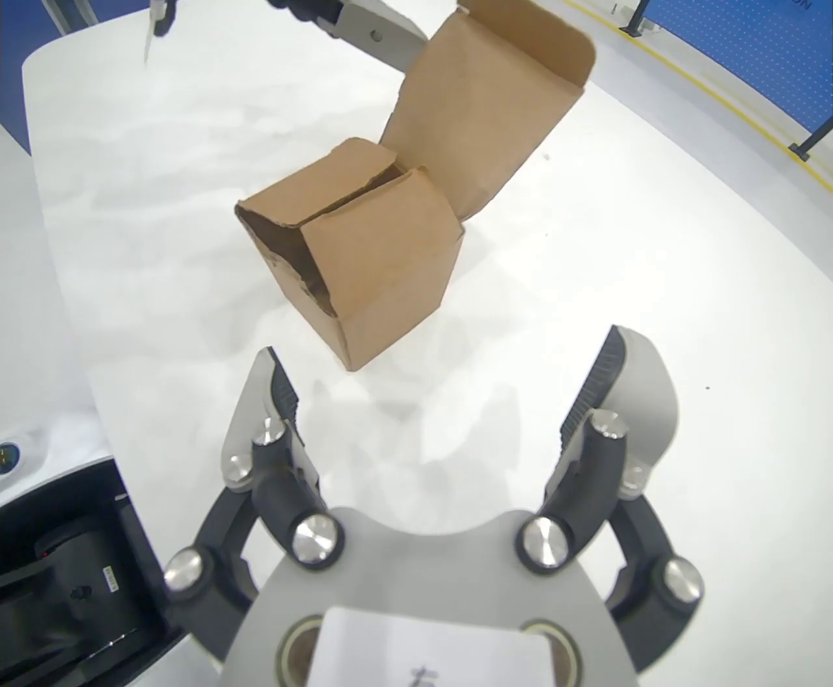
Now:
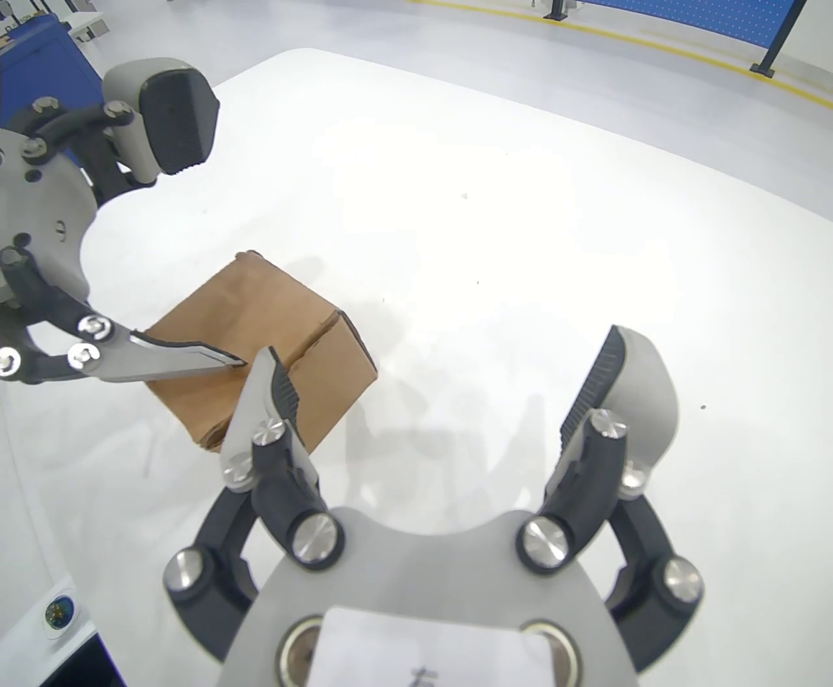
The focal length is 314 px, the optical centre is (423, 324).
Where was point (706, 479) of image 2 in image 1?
[700, 440]
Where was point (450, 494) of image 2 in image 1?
[496, 398]
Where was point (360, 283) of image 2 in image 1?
hidden
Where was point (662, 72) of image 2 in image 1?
[710, 122]
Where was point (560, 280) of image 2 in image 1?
[618, 255]
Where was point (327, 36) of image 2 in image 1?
out of view
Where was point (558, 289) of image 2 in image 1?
[615, 262]
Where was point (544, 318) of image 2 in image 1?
[599, 281]
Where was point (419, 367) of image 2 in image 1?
[485, 290]
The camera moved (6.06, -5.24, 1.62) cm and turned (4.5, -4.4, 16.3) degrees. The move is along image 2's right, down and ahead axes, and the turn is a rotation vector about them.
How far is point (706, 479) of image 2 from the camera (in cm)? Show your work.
Same point in image 1: (700, 440)
Lens distortion: too large to triangulate
Estimated depth ≈ 16.9 cm
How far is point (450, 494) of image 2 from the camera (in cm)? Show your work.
Same point in image 1: (496, 398)
Lens distortion: small
Corrected for the turn = (496, 398) rotated by (-4.5, 4.4, -16.3) degrees = (546, 398)
Disparity in x = 546 - 450 = 96 px
Pixels from centre = 546 - 423 = 123 px
Depth = (focal length × move right - pixels from centre × move ahead) / disparity = (314 × 6.06 - 123 × 1.62) / 96 = (1902.84 - 199.26) / 96 = 1703.58 / 96 = 17.7 cm
